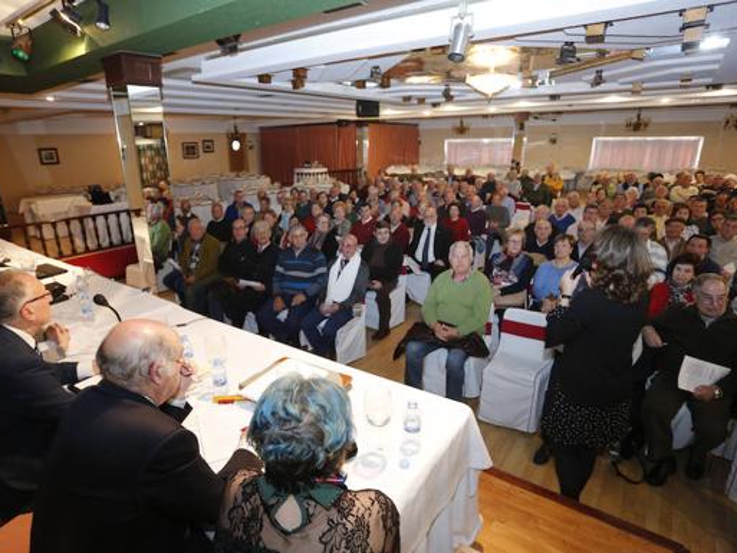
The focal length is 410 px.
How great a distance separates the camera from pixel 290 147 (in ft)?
49.9

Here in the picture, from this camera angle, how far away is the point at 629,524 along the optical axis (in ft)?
7.49

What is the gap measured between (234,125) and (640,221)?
1357 cm

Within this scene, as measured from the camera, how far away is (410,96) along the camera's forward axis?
7970 mm

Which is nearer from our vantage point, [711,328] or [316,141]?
[711,328]

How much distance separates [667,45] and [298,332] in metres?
4.41

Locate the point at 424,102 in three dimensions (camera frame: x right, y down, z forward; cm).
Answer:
(115, -365, 872)

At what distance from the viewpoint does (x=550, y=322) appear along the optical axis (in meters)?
2.25

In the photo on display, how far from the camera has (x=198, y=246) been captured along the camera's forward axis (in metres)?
4.79

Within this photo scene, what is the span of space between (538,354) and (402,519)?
6.81 ft

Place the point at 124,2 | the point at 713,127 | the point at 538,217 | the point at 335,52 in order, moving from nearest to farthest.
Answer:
the point at 124,2 < the point at 335,52 < the point at 538,217 < the point at 713,127

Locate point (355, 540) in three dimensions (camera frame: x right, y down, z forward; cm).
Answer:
(-3, 64, 100)

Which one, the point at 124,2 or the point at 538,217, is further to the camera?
the point at 538,217

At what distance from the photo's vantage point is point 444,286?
131 inches

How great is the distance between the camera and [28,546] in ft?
4.69

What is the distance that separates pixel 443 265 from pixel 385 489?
12.4 feet

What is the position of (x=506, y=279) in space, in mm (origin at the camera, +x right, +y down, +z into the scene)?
(1300, 26, 4001)

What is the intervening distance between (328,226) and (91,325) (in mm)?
3132

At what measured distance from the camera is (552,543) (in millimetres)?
2105

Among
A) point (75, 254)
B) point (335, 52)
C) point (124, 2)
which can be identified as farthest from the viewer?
point (75, 254)

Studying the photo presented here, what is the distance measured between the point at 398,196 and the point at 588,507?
633cm

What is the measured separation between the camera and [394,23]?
2.88 meters

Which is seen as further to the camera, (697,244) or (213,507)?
(697,244)
